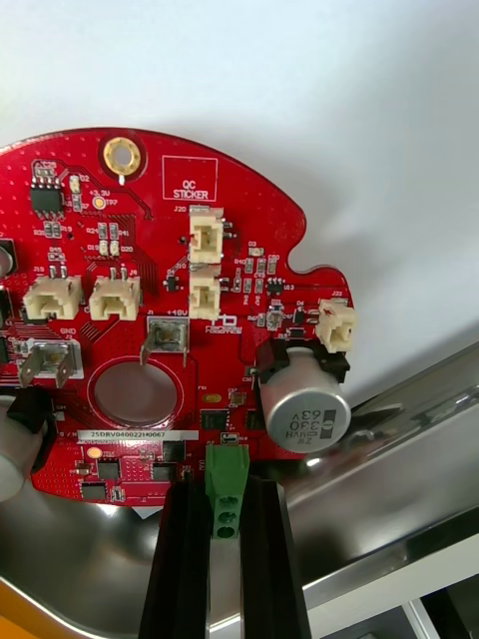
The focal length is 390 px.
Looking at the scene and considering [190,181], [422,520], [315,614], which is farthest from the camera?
[315,614]

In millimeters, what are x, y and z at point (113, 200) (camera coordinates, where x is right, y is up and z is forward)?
(-23, 22, 78)

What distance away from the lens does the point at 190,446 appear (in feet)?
0.348

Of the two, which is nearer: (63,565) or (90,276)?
(90,276)

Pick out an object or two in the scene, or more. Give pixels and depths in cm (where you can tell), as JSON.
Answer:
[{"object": "green connector", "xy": [227, 494]}, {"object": "round red circuit board", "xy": [150, 299], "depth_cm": 8.7}]

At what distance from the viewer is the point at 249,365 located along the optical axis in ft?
0.319

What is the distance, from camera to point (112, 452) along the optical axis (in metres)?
0.105

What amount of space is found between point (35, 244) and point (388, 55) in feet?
0.275

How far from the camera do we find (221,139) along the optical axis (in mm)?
86

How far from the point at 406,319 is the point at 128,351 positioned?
0.074 meters

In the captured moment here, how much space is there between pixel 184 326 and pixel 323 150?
51mm

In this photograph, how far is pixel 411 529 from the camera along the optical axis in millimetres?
100

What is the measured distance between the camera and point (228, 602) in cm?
10.5

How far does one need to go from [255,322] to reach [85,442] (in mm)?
55

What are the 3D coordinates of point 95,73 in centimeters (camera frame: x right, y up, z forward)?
(-2.8, 4.8, 7.9)

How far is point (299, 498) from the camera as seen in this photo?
0.379ft

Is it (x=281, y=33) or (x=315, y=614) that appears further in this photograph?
(x=315, y=614)

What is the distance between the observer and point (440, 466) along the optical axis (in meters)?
0.104
